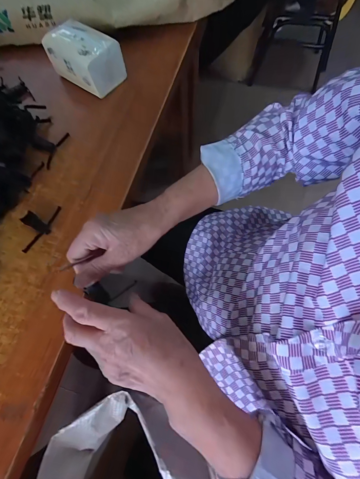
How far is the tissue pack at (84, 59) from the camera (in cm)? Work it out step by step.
Edge pixels: (45, 34), (126, 79)
Actual size: about 18.6 cm
Size in pixels = sqrt((126 - 45)^2 + (79 - 34)^2) = 93 px
Focal length: about 240 px
Depth = focal length * actual size / size in pixels = 240 * 18.6 / 93 = 48.0 cm
